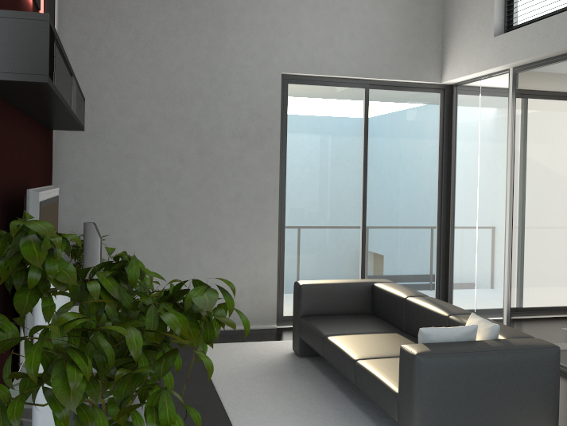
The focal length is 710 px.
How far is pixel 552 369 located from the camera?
13.0ft

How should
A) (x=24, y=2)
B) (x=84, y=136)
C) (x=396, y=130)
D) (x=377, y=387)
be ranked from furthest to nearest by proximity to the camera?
(x=396, y=130)
(x=84, y=136)
(x=24, y=2)
(x=377, y=387)

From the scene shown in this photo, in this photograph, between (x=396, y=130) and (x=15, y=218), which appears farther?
(x=396, y=130)

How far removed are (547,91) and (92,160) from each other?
4350 millimetres

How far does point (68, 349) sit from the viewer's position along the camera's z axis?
1.03 m

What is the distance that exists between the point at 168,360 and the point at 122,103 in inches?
249

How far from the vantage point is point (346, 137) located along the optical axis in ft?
25.3

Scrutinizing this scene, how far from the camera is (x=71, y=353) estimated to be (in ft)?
3.37

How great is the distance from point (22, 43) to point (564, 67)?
4.51 meters

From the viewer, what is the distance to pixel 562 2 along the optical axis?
5.90 metres

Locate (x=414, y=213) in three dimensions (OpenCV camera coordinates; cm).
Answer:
(150, 0, 798)

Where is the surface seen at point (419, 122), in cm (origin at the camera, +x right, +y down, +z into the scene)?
(155, -103, 793)

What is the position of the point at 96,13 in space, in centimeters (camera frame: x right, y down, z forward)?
(-183, -196, 697)

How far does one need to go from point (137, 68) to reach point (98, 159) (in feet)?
3.24

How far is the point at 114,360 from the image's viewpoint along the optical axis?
1.09 meters

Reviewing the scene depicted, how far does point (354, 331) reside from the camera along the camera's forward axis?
5.60 meters

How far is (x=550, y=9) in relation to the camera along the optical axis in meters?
6.07

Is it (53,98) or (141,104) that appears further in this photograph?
(141,104)

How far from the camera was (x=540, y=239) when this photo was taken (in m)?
6.22

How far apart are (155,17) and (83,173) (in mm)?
1702

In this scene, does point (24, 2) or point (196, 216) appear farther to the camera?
point (196, 216)

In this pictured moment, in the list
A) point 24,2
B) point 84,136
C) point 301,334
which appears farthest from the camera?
point 84,136

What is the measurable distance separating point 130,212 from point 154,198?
0.27 metres
